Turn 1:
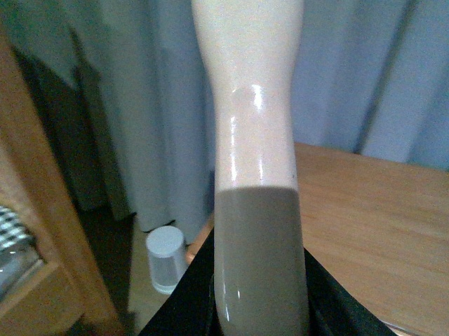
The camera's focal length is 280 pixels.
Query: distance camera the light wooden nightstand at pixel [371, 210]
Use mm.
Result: 492 mm
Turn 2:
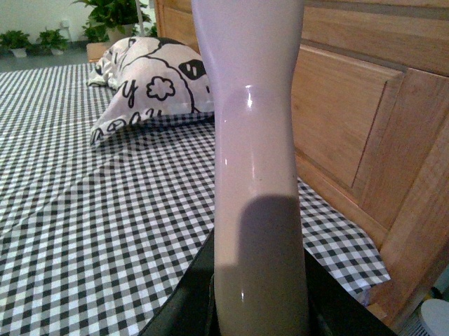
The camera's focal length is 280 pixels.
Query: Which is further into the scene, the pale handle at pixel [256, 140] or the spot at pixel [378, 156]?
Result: the spot at pixel [378, 156]
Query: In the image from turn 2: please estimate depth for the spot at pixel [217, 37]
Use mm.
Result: 92 mm
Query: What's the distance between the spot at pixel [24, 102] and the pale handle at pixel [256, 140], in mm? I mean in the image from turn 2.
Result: 1117 mm
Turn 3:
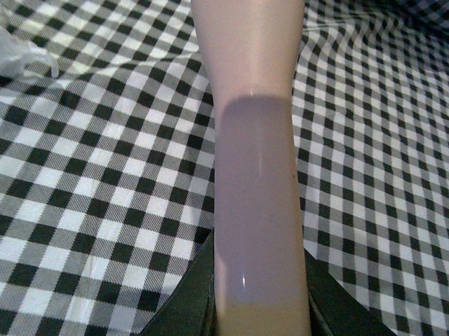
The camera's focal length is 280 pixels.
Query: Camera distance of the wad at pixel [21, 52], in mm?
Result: 173 mm
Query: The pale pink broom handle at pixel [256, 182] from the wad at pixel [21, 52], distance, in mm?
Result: 185 mm
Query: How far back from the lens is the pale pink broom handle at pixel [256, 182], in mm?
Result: 73 mm
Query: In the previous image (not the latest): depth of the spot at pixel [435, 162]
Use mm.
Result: 351 mm
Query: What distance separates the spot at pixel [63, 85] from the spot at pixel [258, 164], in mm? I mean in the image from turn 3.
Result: 159 mm
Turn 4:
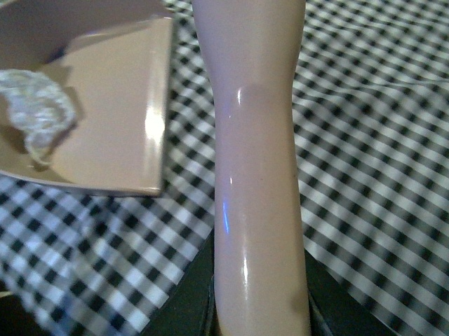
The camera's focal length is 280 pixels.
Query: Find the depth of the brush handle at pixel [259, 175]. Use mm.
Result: 74 mm
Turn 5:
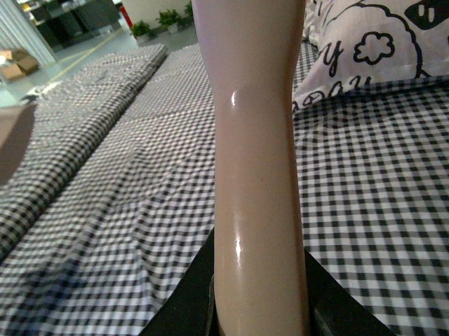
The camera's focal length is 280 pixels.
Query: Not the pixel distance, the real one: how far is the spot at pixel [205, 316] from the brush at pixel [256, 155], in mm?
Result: 42 mm
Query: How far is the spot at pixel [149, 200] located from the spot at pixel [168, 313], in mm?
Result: 563 mm
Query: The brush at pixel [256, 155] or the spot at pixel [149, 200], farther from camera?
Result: the spot at pixel [149, 200]
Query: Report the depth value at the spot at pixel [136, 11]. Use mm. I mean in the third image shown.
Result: 224 mm
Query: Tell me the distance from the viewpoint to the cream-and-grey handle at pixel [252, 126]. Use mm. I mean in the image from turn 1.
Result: 76 mm
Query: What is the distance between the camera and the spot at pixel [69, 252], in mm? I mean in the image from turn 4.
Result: 226 mm
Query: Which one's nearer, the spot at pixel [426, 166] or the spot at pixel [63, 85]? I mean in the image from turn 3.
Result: the spot at pixel [63, 85]
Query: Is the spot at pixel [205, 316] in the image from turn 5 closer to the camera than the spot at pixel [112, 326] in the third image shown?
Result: yes
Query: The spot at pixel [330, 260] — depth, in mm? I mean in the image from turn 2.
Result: 427 mm
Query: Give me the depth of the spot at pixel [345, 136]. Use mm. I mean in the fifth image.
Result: 553 mm
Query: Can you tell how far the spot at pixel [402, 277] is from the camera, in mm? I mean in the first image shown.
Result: 379 mm
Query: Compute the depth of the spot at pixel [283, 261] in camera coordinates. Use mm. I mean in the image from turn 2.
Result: 67 mm
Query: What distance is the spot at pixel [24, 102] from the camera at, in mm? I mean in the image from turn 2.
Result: 932 mm
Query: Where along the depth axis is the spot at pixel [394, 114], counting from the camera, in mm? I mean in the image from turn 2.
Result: 391 mm
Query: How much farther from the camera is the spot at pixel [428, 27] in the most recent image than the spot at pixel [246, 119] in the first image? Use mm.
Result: 416 mm
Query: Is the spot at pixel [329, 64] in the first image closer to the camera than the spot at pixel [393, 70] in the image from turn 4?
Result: no
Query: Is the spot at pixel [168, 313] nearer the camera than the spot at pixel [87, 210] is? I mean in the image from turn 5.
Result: yes
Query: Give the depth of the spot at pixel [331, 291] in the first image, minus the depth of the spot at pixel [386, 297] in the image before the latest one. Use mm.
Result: -140 mm
